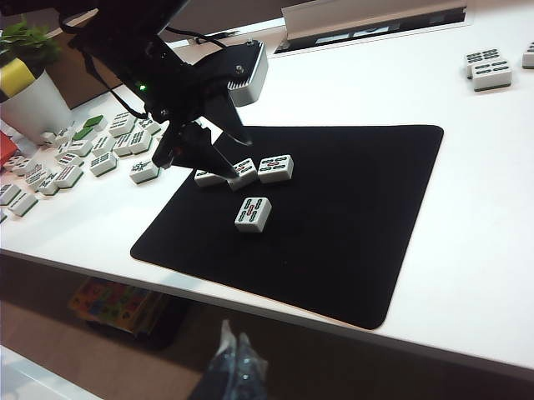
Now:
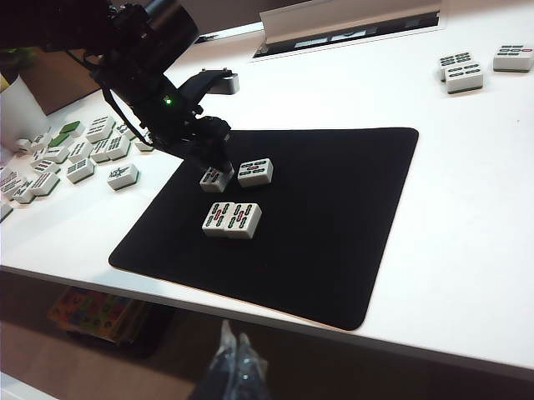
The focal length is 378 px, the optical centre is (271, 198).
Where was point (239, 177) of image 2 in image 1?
[260, 172]
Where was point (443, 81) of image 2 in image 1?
[469, 78]
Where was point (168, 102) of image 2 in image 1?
moved
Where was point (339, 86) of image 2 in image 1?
[361, 82]
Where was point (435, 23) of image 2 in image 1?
[462, 19]
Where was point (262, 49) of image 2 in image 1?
[283, 45]
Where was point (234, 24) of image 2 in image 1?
[255, 20]
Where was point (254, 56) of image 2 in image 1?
[276, 52]
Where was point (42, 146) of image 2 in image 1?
[67, 139]
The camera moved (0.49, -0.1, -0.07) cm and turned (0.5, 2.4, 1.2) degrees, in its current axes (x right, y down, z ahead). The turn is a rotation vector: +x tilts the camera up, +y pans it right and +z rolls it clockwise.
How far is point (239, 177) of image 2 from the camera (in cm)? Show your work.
In image 1: (260, 172)
Lens distortion: small
Corrected for the turn = (260, 172) rotated by (-0.5, -2.4, -1.2) degrees = (244, 176)
Parallax in x = 244 − 239 = 5 px, too small to triangulate
Depth ≈ 52.6 cm
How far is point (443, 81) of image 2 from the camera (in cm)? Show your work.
In image 1: (469, 78)
Lens distortion: small
Corrected for the turn = (469, 78) rotated by (-0.5, -2.4, -1.2) degrees = (446, 80)
Parallax in x = 446 − 443 = 3 px, too small to triangulate
Depth ≈ 55.2 cm
